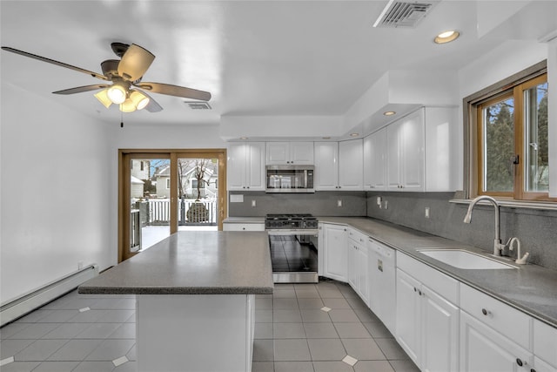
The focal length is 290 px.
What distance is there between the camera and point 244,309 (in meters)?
1.57

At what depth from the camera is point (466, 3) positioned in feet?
5.48

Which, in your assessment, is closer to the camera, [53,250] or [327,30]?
[327,30]

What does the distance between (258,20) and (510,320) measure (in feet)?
7.00

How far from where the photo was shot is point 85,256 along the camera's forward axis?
4.28 meters

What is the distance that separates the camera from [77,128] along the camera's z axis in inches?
163

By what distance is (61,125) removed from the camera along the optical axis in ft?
12.5

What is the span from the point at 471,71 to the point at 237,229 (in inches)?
133

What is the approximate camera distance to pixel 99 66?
8.41ft

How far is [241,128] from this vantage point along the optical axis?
436 centimetres

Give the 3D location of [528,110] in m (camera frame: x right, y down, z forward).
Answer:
(1.80, -0.55, 2.08)

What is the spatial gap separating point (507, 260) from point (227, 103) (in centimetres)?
321

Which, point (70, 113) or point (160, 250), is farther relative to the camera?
point (70, 113)

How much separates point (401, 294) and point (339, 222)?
1.83 metres

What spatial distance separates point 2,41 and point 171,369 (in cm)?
257

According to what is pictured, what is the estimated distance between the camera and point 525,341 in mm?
1226

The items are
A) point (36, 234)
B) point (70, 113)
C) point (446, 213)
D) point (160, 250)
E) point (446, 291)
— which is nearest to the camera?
point (446, 291)

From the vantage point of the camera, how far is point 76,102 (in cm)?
371

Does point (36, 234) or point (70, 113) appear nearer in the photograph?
point (36, 234)

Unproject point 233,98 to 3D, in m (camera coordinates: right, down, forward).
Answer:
(-0.55, -1.06, 3.51)

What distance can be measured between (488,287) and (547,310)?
0.28 m

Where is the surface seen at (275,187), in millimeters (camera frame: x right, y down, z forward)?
(-49, 28, 4613)

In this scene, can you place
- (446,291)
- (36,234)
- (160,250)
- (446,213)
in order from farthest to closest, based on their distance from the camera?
(36,234) → (446,213) → (160,250) → (446,291)
